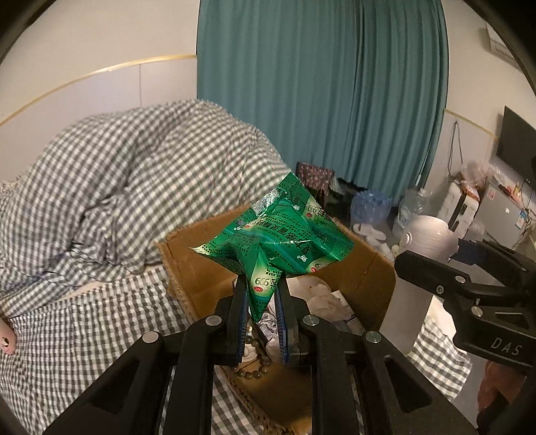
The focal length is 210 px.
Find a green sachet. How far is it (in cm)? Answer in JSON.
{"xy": [278, 234], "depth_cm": 10.1}
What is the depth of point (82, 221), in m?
0.284
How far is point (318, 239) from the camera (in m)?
0.100
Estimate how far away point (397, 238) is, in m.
1.419
